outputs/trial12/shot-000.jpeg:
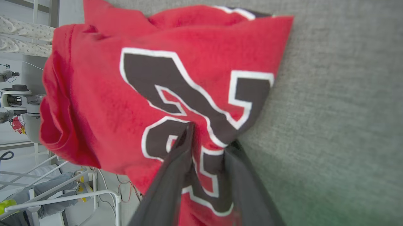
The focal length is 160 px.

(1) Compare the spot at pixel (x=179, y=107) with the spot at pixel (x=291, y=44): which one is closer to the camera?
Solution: the spot at pixel (x=291, y=44)
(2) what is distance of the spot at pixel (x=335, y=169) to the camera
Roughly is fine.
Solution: 5cm
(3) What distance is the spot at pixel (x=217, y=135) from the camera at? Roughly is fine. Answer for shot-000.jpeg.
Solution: 7cm
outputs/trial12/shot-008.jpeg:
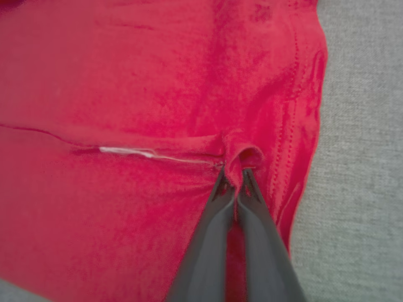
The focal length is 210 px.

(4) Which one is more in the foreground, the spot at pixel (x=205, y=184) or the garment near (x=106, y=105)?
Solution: the spot at pixel (x=205, y=184)
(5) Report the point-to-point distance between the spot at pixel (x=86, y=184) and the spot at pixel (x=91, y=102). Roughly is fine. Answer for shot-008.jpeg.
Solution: 5cm
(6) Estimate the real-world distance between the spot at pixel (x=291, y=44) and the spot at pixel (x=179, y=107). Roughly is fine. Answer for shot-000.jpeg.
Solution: 6cm
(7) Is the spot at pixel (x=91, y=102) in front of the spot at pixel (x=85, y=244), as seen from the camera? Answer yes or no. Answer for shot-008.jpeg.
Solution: no
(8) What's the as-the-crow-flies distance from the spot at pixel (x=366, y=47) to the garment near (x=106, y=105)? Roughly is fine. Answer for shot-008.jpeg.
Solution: 15cm
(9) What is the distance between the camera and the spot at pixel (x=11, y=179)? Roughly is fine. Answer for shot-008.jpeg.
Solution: 13cm
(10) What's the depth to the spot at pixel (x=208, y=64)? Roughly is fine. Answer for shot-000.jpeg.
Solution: 6cm
